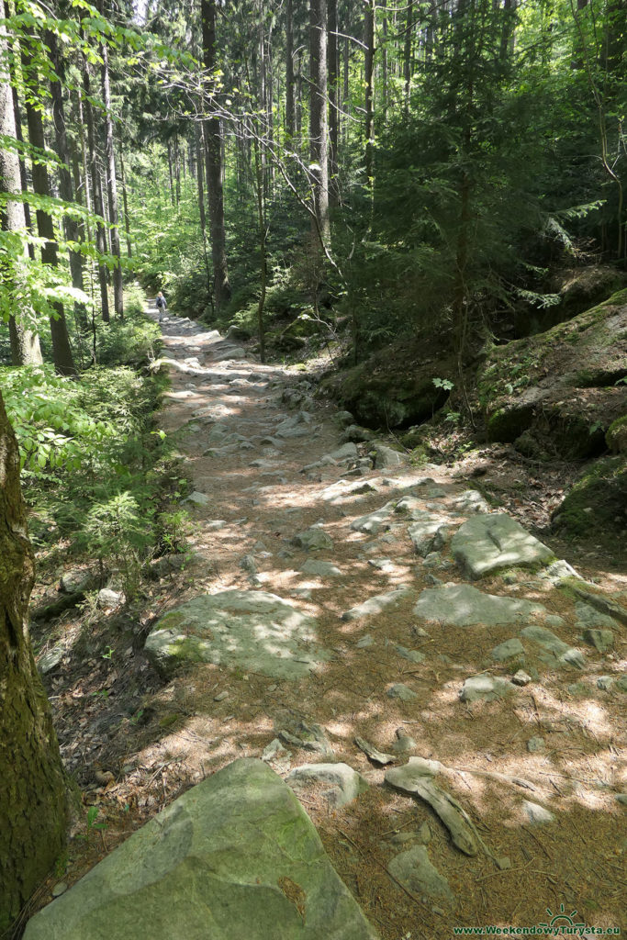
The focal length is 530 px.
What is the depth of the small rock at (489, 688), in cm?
311.1
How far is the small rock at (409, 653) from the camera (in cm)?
354.3
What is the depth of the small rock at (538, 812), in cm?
227.3
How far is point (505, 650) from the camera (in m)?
3.40
